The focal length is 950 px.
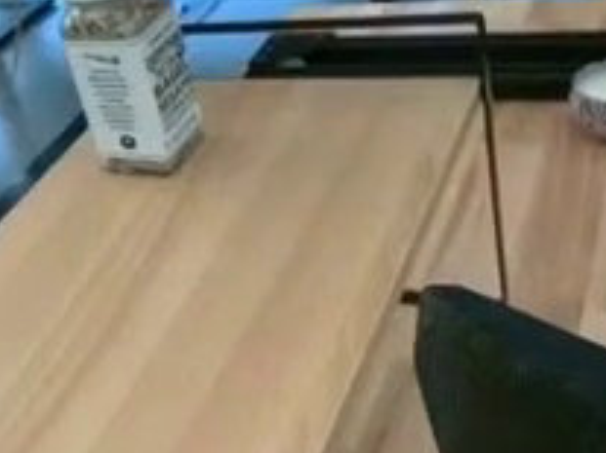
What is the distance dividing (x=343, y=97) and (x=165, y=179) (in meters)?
0.104

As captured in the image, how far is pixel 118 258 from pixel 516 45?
492 millimetres

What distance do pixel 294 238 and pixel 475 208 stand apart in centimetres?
28.4

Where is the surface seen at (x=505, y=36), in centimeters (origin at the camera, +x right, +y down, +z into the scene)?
(16.1, -15.8, 82.4)

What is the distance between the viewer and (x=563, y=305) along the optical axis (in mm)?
575

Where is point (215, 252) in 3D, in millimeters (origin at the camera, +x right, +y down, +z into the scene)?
(-38, 11, 405)

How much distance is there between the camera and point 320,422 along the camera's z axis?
32.0cm

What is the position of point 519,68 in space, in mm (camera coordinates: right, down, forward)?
(161, -123, 774)

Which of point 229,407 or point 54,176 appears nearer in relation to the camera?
point 229,407

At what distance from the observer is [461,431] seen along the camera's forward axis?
10.3 centimetres

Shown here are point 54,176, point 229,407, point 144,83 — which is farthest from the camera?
point 54,176

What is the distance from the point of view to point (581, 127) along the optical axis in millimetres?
720

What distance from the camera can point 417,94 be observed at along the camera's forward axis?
48.9 centimetres

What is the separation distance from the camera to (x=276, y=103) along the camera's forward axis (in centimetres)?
50.8

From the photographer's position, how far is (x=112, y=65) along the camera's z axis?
16.82 inches

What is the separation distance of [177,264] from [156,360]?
58 mm

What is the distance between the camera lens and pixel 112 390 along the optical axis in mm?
343

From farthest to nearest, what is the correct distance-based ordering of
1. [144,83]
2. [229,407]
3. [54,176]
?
[54,176] → [144,83] → [229,407]

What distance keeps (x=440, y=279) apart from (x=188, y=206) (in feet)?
0.729

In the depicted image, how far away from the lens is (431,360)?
0.109 m

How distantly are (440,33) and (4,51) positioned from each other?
8.643ft

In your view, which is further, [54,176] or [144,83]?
[54,176]

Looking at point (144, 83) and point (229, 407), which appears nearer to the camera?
point (229, 407)
